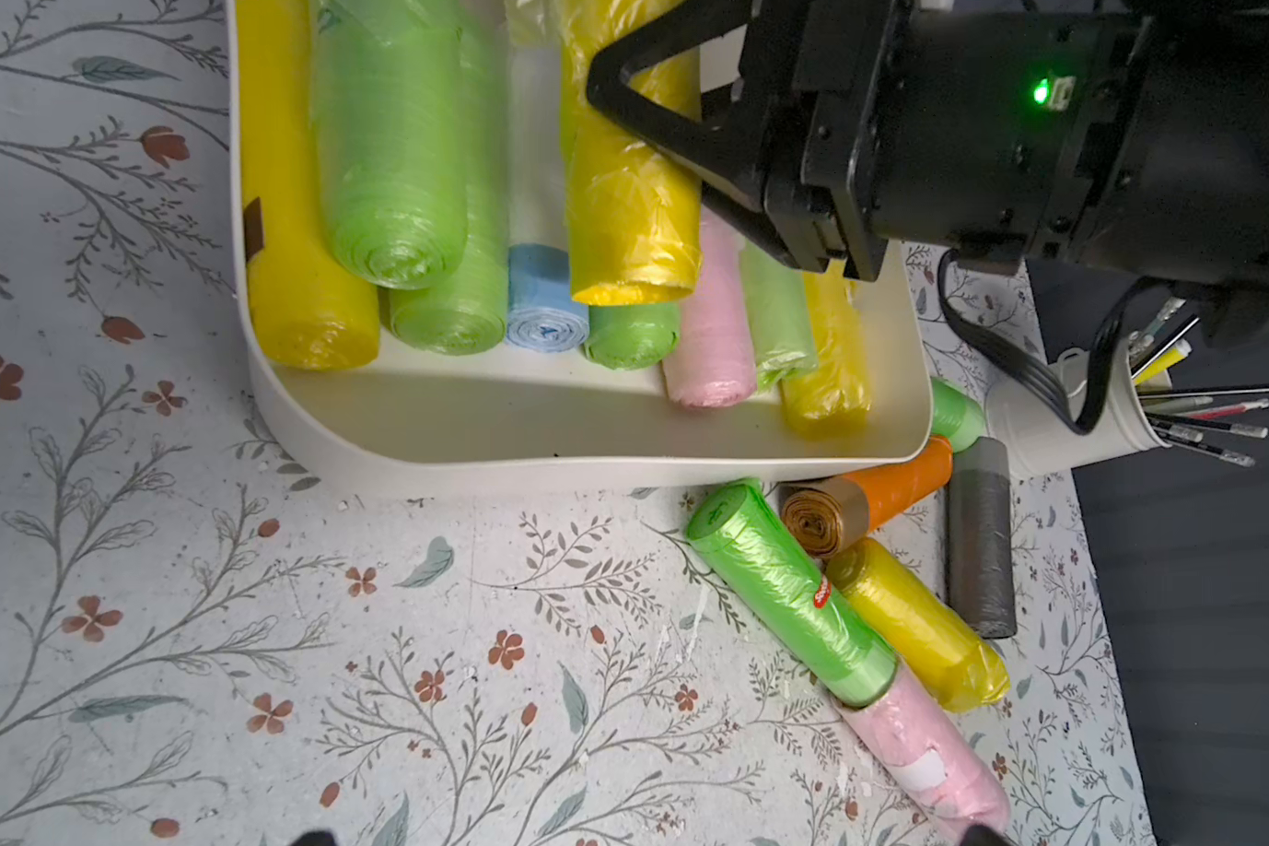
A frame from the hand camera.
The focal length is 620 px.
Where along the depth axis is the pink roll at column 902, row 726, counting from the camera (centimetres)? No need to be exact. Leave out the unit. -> 36
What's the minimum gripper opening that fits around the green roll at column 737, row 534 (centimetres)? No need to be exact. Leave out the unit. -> 4
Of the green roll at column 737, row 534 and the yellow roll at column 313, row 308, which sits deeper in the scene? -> green roll
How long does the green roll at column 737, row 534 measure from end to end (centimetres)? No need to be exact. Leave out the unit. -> 15
